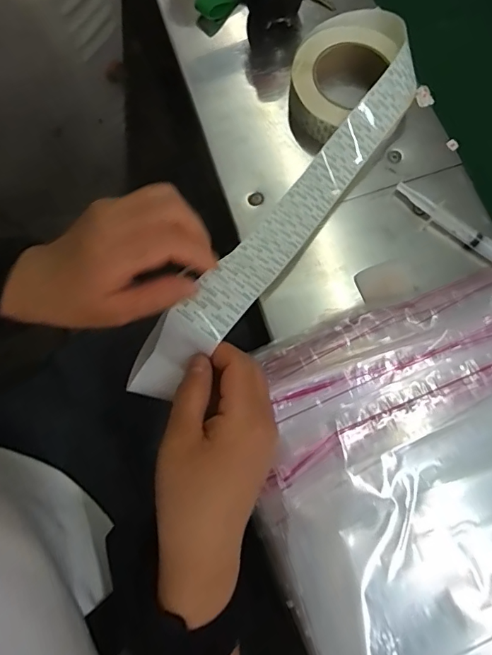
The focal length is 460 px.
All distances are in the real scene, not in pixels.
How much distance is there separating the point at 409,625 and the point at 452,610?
0.029m

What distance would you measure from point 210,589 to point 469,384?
8.56 inches

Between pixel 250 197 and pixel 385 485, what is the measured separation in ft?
0.854

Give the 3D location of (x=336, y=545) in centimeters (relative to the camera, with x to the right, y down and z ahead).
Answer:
(6.2, 13.2, 34.1)

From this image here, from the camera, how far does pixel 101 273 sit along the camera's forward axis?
27.2cm

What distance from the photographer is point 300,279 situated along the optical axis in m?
0.423

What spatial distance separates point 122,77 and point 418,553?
749 millimetres

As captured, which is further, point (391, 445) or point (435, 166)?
point (435, 166)

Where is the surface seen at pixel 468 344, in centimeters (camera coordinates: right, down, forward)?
(17.4, 0.9, 36.0)

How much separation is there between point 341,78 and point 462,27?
0.620ft

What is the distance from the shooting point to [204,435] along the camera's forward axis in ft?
0.949

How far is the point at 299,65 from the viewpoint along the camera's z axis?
407 millimetres

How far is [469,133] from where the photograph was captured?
514mm

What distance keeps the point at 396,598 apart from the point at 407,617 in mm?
11

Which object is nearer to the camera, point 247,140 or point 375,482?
point 375,482

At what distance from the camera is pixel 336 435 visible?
353mm

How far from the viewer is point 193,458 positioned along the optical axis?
28.4 centimetres

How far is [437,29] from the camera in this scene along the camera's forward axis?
47.6cm

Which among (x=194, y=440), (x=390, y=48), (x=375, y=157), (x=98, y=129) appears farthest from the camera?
(x=98, y=129)

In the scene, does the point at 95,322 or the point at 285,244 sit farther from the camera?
the point at 285,244

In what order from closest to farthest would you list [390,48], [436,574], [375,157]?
[436,574] < [390,48] < [375,157]

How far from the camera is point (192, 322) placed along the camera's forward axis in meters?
0.315

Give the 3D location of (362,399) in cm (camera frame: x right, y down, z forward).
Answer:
(8.8, 4.7, 35.6)
